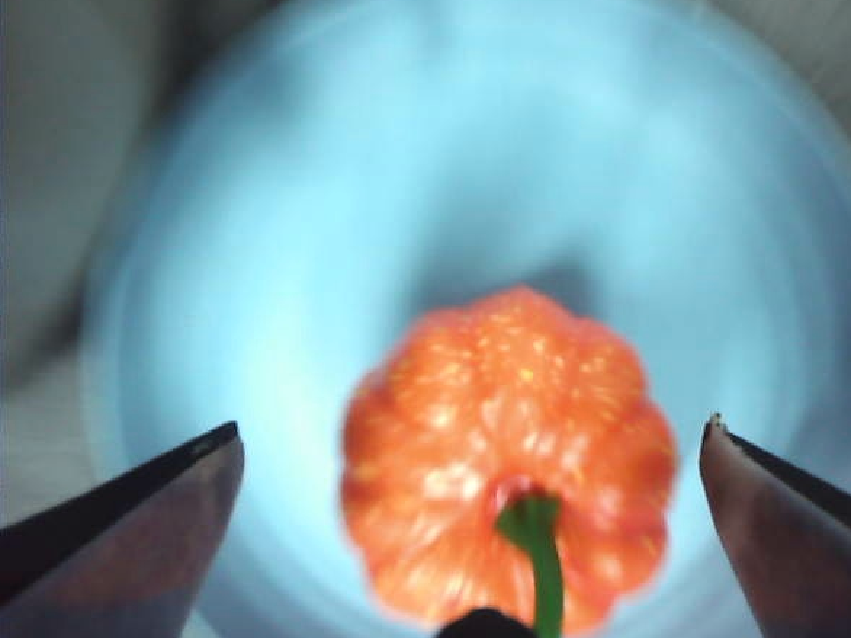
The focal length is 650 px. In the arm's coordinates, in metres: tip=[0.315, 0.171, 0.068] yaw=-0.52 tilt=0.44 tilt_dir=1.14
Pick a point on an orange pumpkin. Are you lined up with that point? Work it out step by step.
Orange pumpkin: pixel (510, 398)
Where the gripper would land: (474, 439)
Offset right in the image ≈ 0.007 m
Offset up in the image ≈ 0.008 m
Image right, in the arm's axes = (cos(yaw), sin(yaw)) = (cos(-0.52), sin(-0.52)) = (0.868, -0.497)
Image up, in the arm's axes = (-sin(yaw), cos(yaw)) = (0.497, 0.868)
Move = offset right × image right + offset up × image up = 0.007 × (0.868, -0.497) + 0.008 × (0.497, 0.868) = (0.010, 0.003) m
New position = tip + move = (0.315, 0.171) + (0.010, 0.003) = (0.325, 0.174) m
Distance to move = √(0.010² + 0.003²) = 0.010 m
Lined up (within 0.02 m)? 0.010 < 0.02, so yes
